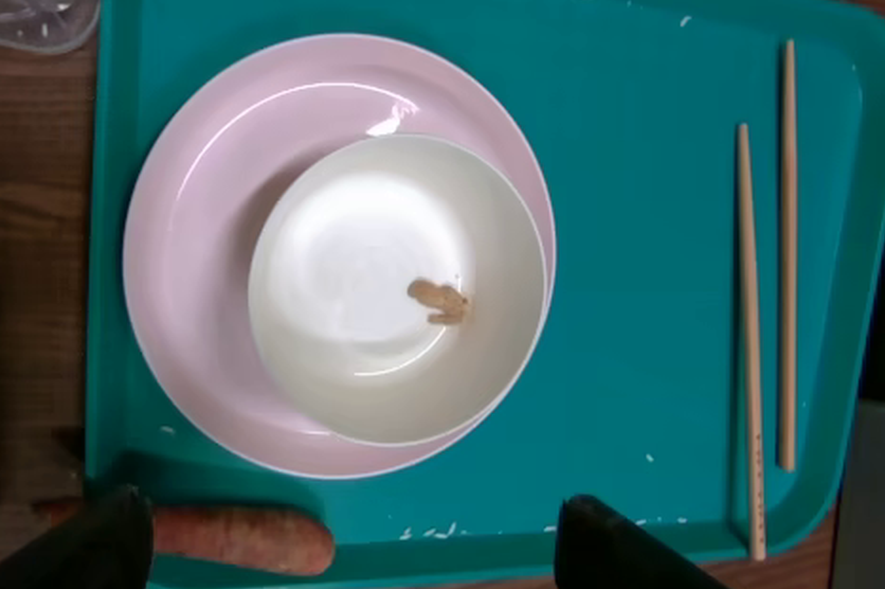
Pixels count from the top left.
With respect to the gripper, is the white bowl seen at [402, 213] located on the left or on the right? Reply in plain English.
The white bowl is positioned to the gripper's right.
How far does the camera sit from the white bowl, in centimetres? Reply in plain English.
The distance from the camera to the white bowl is 27.4 cm.
